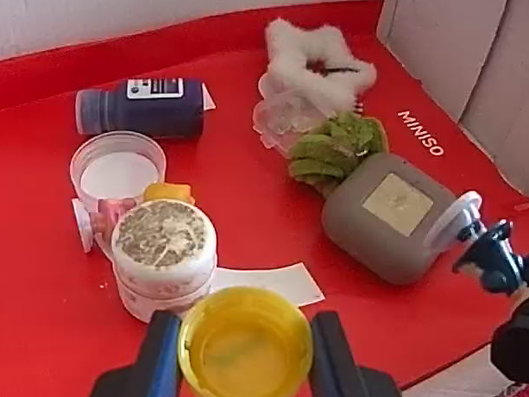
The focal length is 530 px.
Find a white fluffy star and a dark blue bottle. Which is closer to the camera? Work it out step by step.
White fluffy star: pixel (318, 57), depth ≈ 28.2 cm
Dark blue bottle: pixel (141, 109), depth ≈ 22.8 cm
Depths: 22.8 < 28.2
Answer: dark blue bottle
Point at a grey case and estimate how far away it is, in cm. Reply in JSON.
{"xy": [387, 217], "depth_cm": 20.0}
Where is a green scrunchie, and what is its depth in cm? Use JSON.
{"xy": [335, 152], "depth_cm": 21.7}
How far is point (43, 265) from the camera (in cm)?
19.6
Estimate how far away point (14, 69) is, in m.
0.24
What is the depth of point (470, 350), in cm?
17.8
